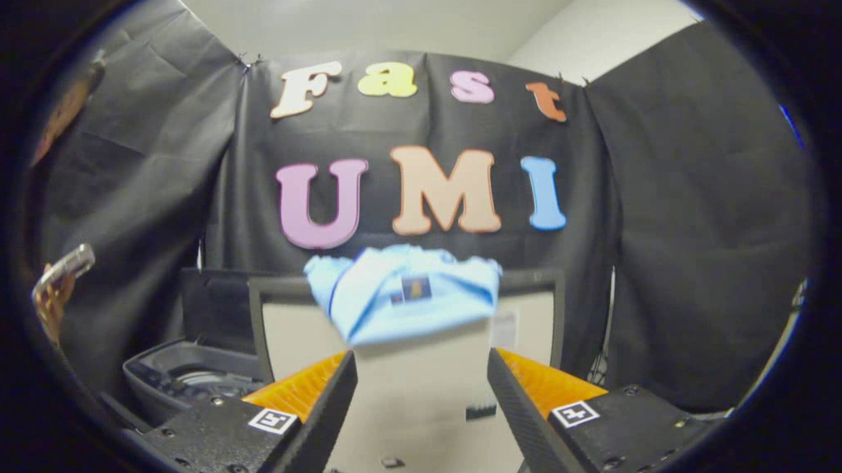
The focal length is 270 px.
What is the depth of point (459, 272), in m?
0.26
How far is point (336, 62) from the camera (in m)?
0.82
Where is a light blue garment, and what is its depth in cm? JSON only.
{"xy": [398, 294], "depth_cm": 24.6}
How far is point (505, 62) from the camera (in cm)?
164.5
